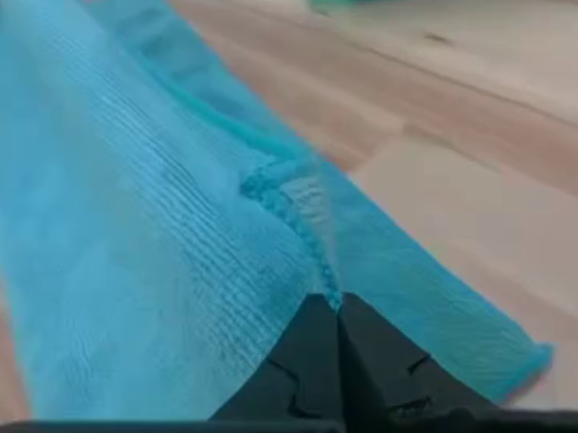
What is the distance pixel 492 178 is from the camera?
207mm

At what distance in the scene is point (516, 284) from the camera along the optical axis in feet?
0.58

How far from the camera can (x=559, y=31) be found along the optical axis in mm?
255

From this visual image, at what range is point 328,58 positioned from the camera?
283 millimetres

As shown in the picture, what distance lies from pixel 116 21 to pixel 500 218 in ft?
0.96

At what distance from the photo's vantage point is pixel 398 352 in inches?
3.02

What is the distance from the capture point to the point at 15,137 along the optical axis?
302 mm

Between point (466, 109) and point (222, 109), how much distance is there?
11.9 cm

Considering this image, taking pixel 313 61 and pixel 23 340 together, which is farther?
pixel 313 61

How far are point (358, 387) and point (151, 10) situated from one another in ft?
1.15

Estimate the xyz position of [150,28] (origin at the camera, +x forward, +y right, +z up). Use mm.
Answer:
(347, -93, 126)

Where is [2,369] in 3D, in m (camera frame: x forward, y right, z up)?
(0.201, -0.114, -0.061)

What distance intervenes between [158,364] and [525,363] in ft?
0.39

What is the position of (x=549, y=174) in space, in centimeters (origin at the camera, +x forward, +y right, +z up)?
(20.3, 10.0, 1.6)

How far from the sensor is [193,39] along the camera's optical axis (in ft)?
1.07

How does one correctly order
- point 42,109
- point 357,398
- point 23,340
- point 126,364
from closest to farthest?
point 357,398
point 126,364
point 23,340
point 42,109

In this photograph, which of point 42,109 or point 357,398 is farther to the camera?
point 42,109

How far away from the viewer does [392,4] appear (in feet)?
0.99

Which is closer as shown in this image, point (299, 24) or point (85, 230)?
point (85, 230)

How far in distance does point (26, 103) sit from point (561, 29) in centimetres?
30.3

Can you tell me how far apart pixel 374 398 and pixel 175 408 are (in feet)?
0.39

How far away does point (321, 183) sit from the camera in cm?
22.2

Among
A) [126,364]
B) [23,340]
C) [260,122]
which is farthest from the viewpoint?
[260,122]
